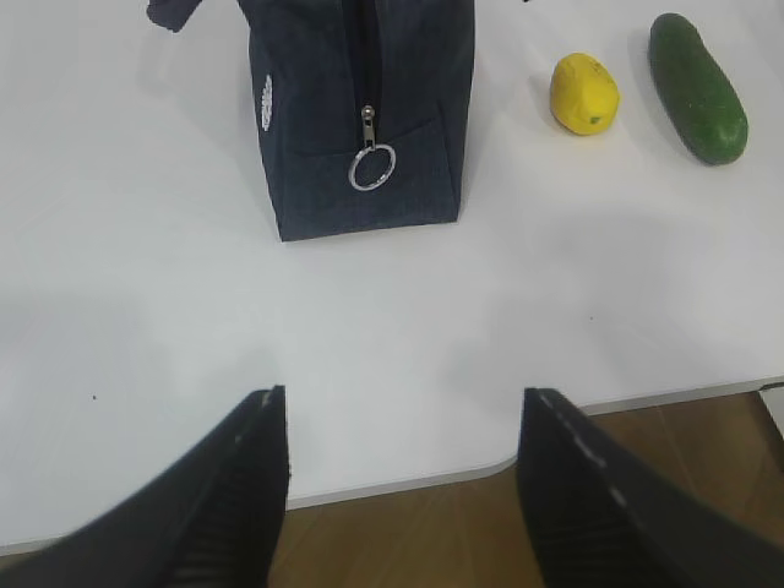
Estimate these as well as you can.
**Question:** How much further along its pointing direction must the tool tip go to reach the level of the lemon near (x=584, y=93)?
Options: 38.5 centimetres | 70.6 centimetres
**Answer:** 38.5 centimetres

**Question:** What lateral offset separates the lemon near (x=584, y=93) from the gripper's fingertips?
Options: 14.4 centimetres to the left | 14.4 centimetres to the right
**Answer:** 14.4 centimetres to the right

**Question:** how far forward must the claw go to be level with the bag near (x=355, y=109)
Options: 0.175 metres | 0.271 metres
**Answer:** 0.271 metres

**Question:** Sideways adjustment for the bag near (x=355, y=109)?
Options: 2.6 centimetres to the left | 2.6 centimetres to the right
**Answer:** 2.6 centimetres to the left

